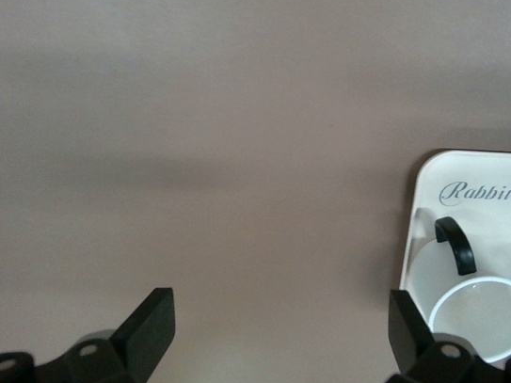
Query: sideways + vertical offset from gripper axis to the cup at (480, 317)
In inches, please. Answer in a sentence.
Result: Move 7.5 inches to the right and 4.2 inches down.
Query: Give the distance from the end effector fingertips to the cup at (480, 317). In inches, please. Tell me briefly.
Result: Estimated at 11.6 inches.
